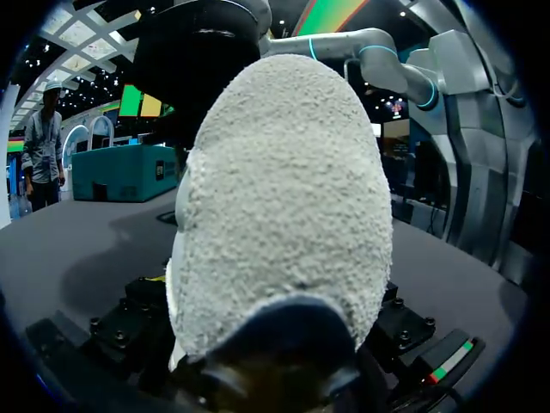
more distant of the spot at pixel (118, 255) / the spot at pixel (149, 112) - The spot at pixel (149, 112)
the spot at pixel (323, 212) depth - 0.05 m
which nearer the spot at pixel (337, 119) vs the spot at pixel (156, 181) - The spot at pixel (337, 119)
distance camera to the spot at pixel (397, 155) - 3.39 m
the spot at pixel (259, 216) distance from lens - 0.05 m
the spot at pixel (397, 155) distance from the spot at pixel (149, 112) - 6.79 m
